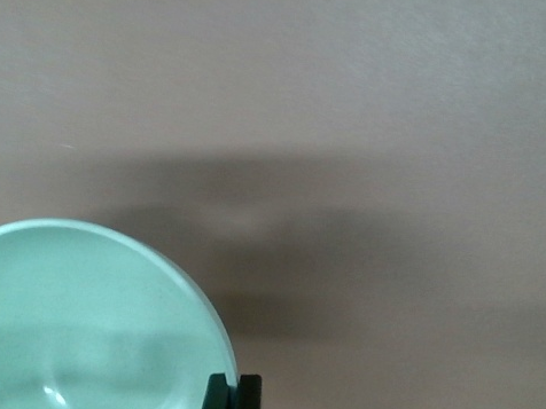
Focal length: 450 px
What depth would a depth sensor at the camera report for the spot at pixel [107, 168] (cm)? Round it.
Looks like 26 cm.
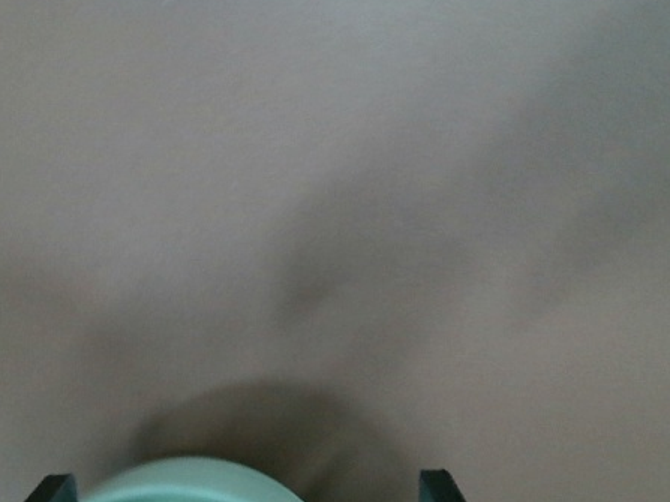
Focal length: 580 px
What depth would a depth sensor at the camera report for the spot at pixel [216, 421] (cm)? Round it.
Looks like 24 cm.
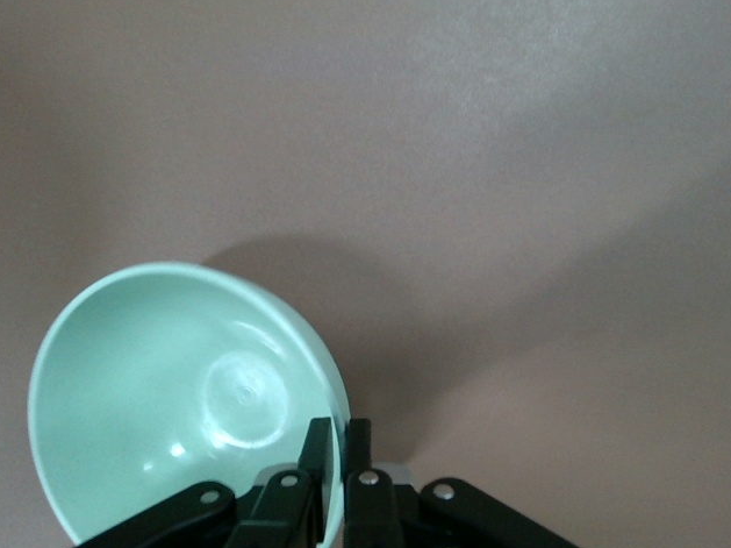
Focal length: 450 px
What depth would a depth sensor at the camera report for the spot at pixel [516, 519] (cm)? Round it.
Looks like 10 cm.
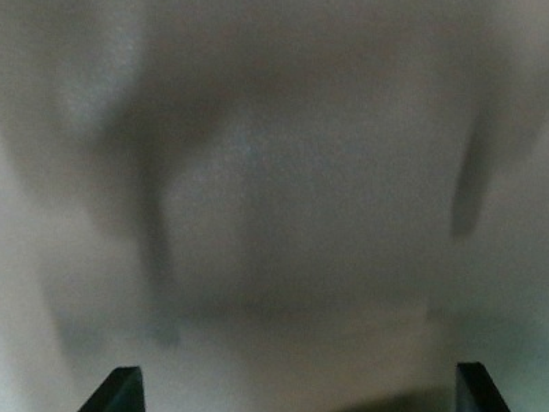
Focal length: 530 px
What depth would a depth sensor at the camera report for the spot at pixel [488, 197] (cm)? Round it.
Looks like 15 cm.
